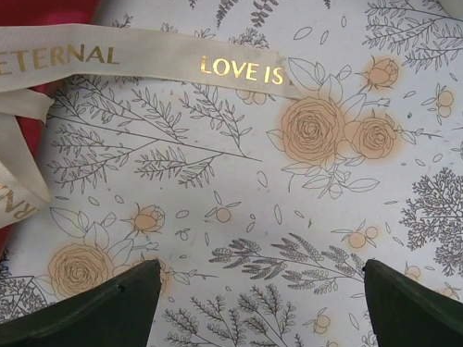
Assuming the camera doesn't move, which way should the cream ribbon at (x=11, y=60) be pushed sideways so it sits in the horizontal centre of the image? -> right
Which sideways direction is toward the red paper at (x=38, y=14) for the gripper, left or right? -> left
Does moving the gripper forward 10 cm result in the fingertips passing the cream ribbon at (x=11, y=60)? Return a boolean. -> true
